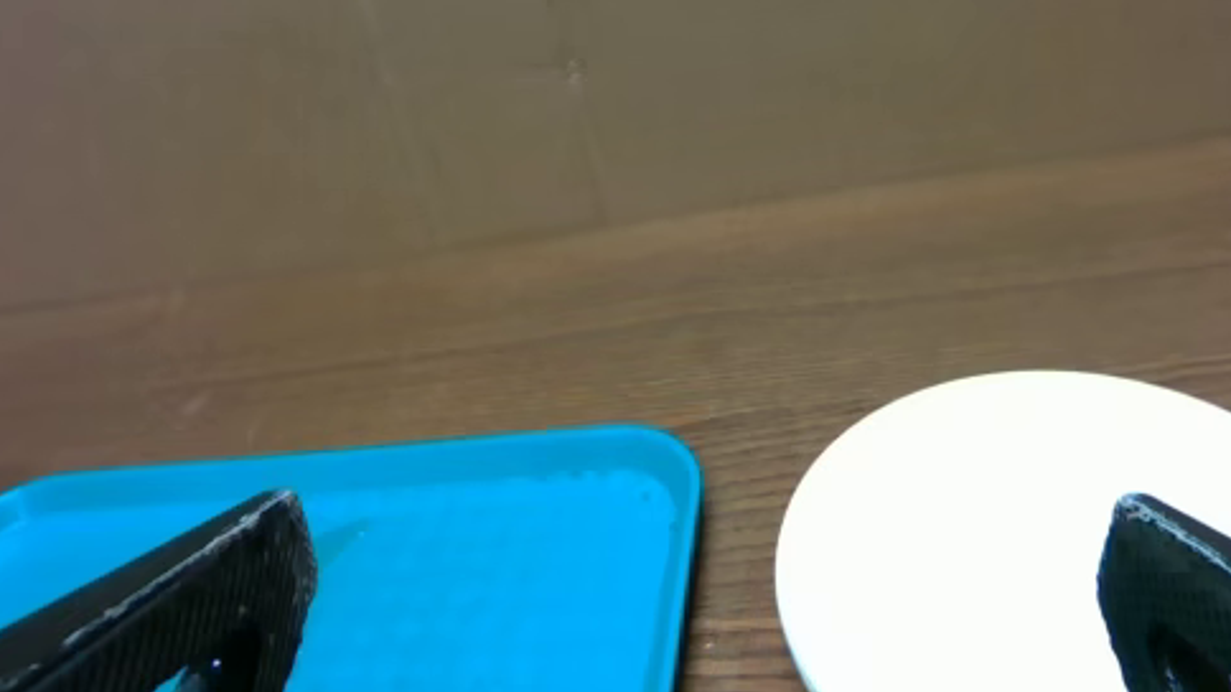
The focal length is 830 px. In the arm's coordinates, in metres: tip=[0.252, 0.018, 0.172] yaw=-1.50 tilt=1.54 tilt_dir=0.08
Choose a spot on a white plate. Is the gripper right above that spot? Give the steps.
White plate: pixel (949, 507)
Going straight down, the gripper lands: below the picture
Error right in the picture ≈ 0.060 m
Error up in the picture ≈ 0.172 m
Picture right, in the arm's axes = (cos(yaw), sin(yaw)) = (cos(-1.50), sin(-1.50)) = (0.071, -0.997)
Picture up, in the arm's axes = (-sin(yaw), cos(yaw)) = (0.997, 0.071)
Move = error right × picture right + error up × picture up = 0.060 × (0.071, -0.997) + 0.172 × (0.997, 0.071) = (0.176, -0.048) m
Target = tip + move = (0.252, 0.018) + (0.176, -0.048) = (0.428, -0.030) m
Length of the move = √(0.176² + (-0.048)²) = 0.182 m
Lined up (within 0.02 m)? 0.182 ≥ 0.02, so no
